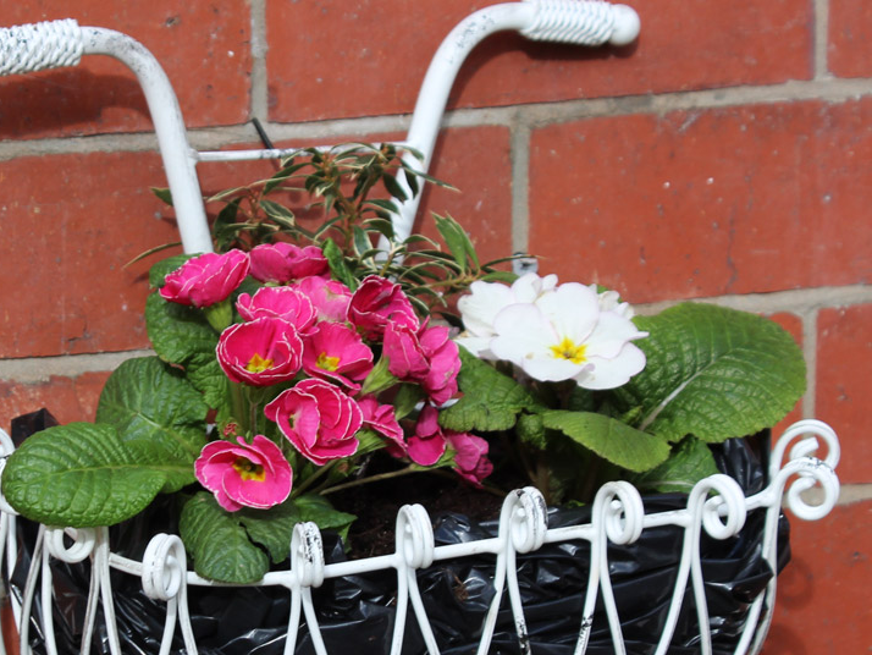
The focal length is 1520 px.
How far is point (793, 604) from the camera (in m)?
0.612
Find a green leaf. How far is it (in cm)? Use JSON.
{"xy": [715, 374], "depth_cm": 48.2}
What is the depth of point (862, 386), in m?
0.604
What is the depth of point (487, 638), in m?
0.434
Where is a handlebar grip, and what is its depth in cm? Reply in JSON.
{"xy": [12, 50], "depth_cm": 48.9}
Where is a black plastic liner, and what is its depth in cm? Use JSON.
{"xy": [366, 648], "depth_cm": 43.6}
